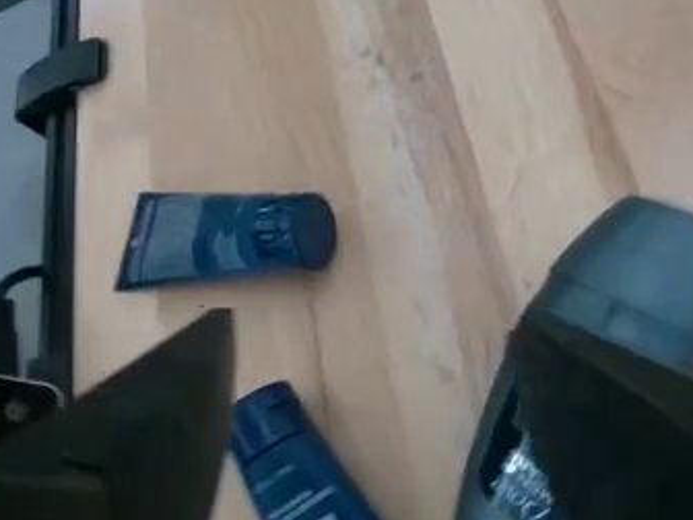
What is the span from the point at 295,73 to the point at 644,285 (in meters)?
0.18

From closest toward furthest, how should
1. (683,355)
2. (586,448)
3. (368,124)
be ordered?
(586,448) < (683,355) < (368,124)

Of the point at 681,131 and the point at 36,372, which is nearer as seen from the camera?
the point at 681,131

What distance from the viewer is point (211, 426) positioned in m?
0.09

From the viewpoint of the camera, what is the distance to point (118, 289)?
284 millimetres

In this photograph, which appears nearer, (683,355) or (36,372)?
(683,355)

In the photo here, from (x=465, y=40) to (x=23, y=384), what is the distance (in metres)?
0.22

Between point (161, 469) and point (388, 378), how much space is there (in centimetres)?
16.7

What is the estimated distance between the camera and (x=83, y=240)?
30.3 centimetres

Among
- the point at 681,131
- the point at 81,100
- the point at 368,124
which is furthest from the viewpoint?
the point at 81,100

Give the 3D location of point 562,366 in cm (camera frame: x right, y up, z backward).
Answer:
(2.8, -1.4, -9.1)

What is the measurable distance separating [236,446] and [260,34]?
190 mm

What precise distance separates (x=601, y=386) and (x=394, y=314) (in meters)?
0.16

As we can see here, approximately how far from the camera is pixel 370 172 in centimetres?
26.0

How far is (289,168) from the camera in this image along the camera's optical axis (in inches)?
10.82

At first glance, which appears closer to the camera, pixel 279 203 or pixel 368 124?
pixel 279 203

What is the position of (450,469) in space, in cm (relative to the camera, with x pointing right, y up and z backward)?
(3.2, -6.5, -21.6)

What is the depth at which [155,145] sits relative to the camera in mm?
306

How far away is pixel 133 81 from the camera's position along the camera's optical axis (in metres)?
0.33

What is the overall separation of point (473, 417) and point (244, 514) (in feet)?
0.28

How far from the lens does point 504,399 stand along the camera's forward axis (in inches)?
7.36

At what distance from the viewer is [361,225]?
0.25 metres

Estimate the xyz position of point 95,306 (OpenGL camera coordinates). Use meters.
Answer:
(-0.110, -0.020, -0.287)
